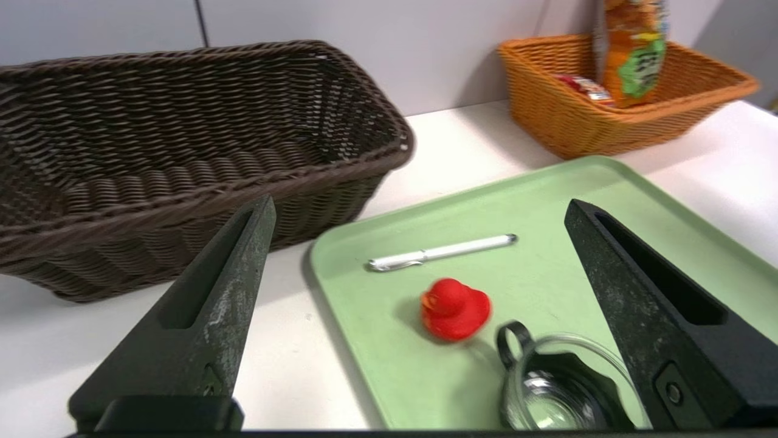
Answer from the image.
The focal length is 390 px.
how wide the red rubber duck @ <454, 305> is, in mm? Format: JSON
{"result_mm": 49}
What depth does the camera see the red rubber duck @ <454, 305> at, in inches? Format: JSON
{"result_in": 10.5}
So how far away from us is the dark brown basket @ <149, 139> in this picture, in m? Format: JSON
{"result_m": 0.356}
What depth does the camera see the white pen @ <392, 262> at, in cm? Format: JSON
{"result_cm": 32.3}
